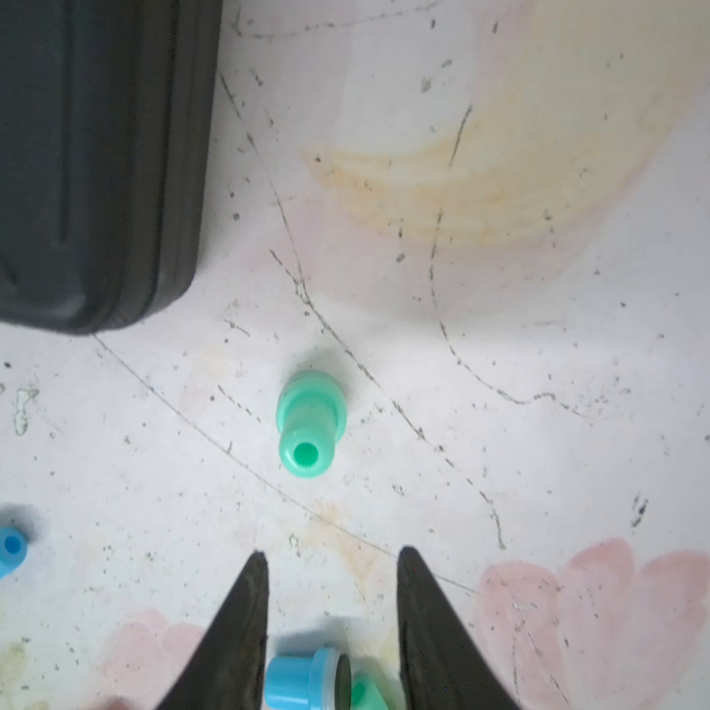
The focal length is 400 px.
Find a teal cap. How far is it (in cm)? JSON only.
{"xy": [312, 403], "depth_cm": 13.6}
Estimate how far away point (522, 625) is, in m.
0.183
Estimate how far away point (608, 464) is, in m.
0.164
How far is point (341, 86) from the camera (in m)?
0.133
